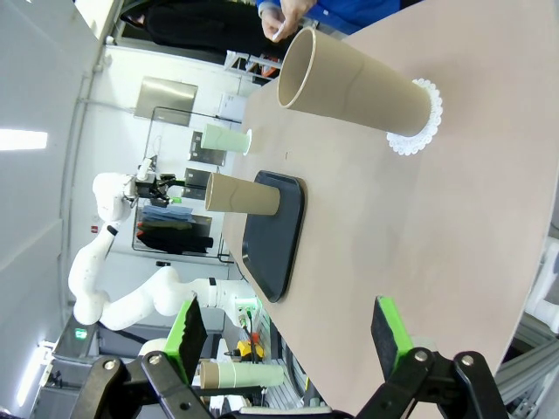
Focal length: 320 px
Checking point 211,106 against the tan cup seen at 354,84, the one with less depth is the tan cup seen at 354,84.
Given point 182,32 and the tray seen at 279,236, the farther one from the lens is point 182,32.
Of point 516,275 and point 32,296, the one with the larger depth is point 32,296.
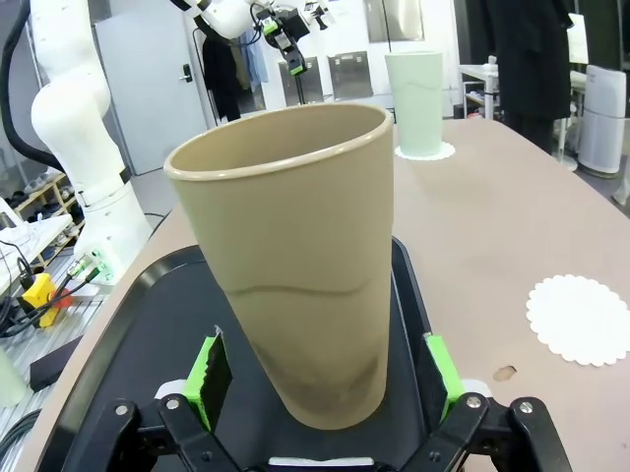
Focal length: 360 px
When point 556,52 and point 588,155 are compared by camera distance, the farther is point 588,155.
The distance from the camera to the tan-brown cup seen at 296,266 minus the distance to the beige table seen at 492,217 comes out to -235 mm.
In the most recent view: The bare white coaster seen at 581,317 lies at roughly 214 mm from the camera.
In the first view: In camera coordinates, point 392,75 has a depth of 290 mm.
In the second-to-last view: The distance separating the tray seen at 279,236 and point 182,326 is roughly 564 mm.
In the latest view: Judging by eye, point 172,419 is 83 mm from the camera.
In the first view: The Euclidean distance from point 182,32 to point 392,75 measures 2298 mm.
